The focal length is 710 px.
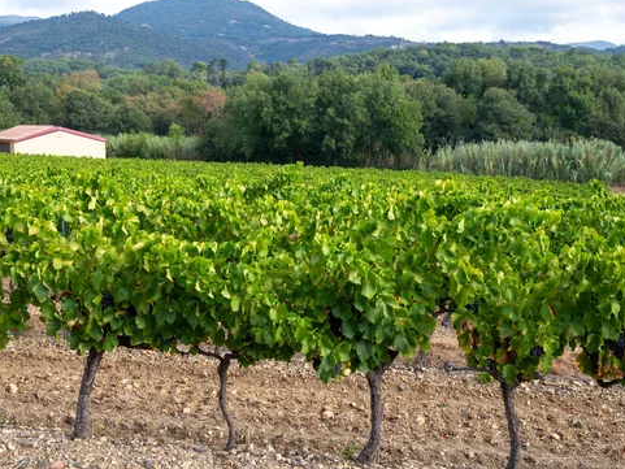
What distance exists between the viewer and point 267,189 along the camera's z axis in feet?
41.4

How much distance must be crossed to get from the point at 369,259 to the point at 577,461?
2.62m

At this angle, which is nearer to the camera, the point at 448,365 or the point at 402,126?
the point at 448,365

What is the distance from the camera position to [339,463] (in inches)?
222

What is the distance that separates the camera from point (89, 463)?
540 cm

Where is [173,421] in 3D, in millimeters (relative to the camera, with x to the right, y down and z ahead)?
(-1304, 1755, 6686)

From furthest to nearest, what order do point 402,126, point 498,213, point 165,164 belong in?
point 402,126
point 165,164
point 498,213

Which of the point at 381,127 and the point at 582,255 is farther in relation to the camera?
the point at 381,127

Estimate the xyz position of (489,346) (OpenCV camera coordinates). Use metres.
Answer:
(1.40, 0.88, 5.67)

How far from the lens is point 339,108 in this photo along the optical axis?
42.6m

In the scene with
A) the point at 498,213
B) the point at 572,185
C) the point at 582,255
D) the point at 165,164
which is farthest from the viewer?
the point at 165,164

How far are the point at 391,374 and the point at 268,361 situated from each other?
1437 millimetres

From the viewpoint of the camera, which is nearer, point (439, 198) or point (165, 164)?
point (439, 198)

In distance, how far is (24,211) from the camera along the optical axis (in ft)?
27.0

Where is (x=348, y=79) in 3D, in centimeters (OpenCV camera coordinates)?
(224, -953, 4392)

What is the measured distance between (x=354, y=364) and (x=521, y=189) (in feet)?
52.5

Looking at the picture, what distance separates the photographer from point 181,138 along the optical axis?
53.5 metres

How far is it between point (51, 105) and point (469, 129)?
45689mm

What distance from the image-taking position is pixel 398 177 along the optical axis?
82.7 feet

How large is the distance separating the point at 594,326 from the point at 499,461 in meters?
1.52

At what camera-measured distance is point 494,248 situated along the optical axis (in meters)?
6.34

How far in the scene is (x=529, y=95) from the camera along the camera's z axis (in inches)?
2090

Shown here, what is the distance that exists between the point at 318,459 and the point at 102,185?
576 centimetres
